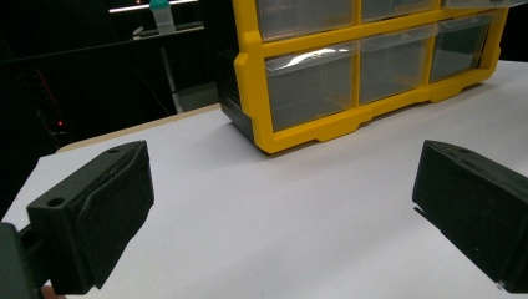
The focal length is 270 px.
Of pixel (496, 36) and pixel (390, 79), pixel (390, 79) is lower.
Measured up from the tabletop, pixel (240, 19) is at 147 millimeters.
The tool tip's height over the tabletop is 101 millimeters.
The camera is 156 millimeters above the tabletop.
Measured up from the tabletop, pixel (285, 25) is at 136 millimeters.
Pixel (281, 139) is 23 millimeters above the tabletop.
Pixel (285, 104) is 57 millimeters above the tabletop.
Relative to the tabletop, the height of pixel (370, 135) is 0 millimeters.
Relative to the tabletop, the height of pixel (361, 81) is 60 millimeters.
